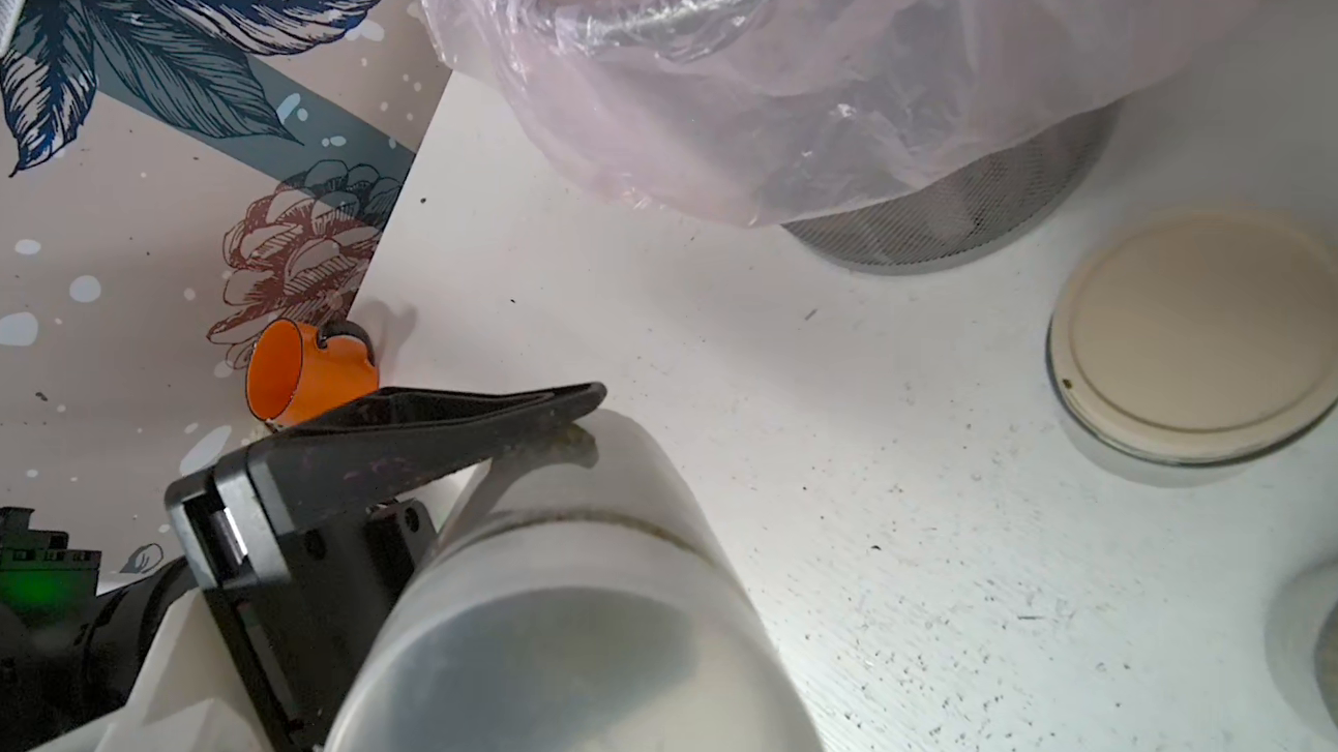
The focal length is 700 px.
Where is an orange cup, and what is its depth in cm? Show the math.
Location: (305, 373)
Edge pixels: (245, 388), (367, 343)
Apparent size = √((367 - 245)² + (388 - 343)²) = 130 px
True size ≈ 11.6 cm
Distance = focal length · true size / apparent size = 700 · 11.6 / 130 = 62.5 cm
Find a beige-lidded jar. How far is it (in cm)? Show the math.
Location: (1210, 340)
Edge pixels: (1210, 210), (1210, 464)
Apparent size = 464 - 210 = 254 px
True size ≈ 7.9 cm
Distance = focal length · true size / apparent size = 700 · 7.9 / 254 = 21.8 cm
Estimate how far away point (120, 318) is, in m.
0.636
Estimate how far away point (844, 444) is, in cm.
40.4
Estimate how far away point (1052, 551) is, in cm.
33.9
